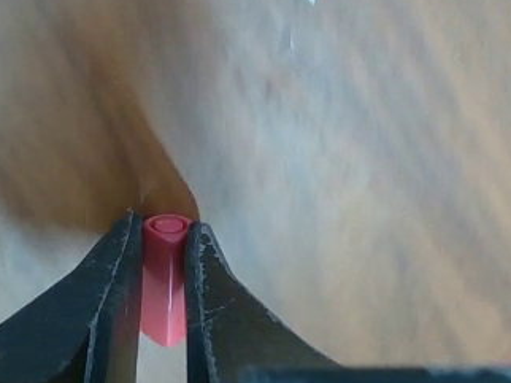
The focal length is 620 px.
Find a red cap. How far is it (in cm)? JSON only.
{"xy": [167, 297], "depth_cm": 14.8}
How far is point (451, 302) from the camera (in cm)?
17.3
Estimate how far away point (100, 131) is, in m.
0.141
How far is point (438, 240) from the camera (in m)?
0.165
